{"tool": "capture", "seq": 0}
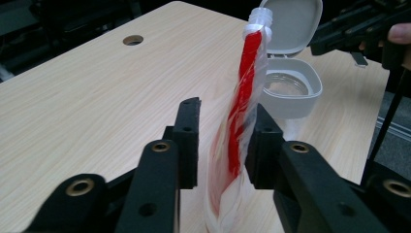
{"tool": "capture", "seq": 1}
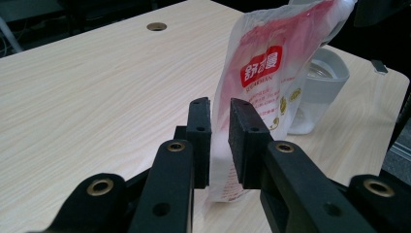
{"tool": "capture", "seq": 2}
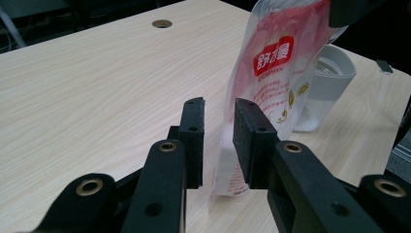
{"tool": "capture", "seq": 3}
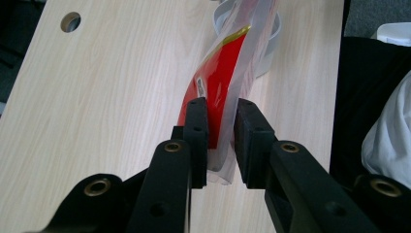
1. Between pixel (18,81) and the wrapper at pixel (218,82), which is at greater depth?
pixel (18,81)
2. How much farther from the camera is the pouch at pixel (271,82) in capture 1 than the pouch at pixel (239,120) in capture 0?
31 millimeters
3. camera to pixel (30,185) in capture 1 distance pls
~234 millimeters
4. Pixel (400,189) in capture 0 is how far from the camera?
~59 millimeters
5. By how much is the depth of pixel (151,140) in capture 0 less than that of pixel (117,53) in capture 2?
99 millimeters
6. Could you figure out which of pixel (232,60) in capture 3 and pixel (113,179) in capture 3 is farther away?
pixel (232,60) in capture 3
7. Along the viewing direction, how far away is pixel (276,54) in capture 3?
~342 millimeters
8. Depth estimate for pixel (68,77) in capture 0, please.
~415 millimeters
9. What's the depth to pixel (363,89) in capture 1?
~397 millimeters
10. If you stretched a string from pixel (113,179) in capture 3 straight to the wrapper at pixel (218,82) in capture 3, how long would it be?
~63 millimeters
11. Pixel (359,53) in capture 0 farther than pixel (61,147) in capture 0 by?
~152 millimeters
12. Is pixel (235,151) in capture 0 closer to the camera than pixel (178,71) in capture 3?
yes
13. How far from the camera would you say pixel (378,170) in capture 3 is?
~315 millimeters
